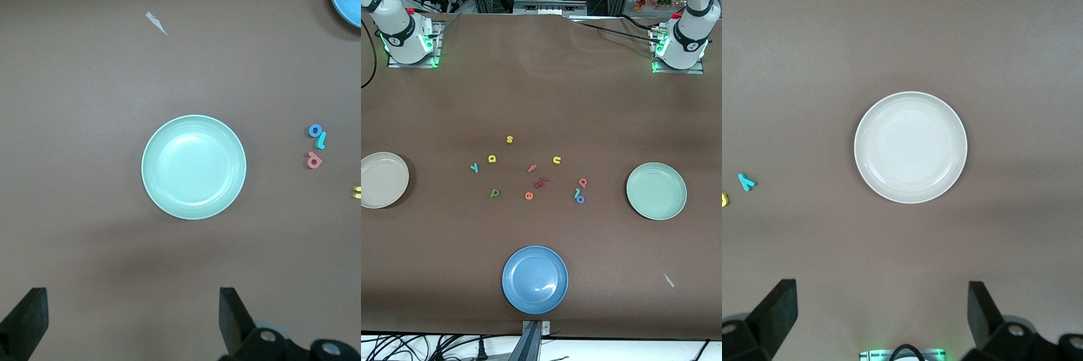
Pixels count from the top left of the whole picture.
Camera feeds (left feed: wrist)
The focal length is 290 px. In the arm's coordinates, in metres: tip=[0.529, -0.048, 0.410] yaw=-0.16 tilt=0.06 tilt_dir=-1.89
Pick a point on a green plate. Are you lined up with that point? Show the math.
Green plate: pixel (194, 167)
Going straight down, the gripper lands at: (149, 187)
Error right in the picture ~ 0.088 m
Error up in the picture ~ 0.034 m
Picture right, in the arm's axes = (cos(yaw), sin(yaw)) = (cos(-0.16), sin(-0.16)) = (0.987, -0.159)
Picture up, in the arm's axes = (-sin(yaw), cos(yaw)) = (0.159, 0.987)
Move = error right * picture right + error up * picture up = 0.088 * (0.987, -0.159) + 0.034 * (0.159, 0.987) = (0.092, 0.020) m
Target = tip + move = (0.529, -0.048) + (0.092, 0.020) = (0.621, -0.028) m
Distance to move = sqrt(0.092**2 + 0.020**2) = 0.094 m
Lined up (within 0.02 m)? 0.094 >= 0.02, so no
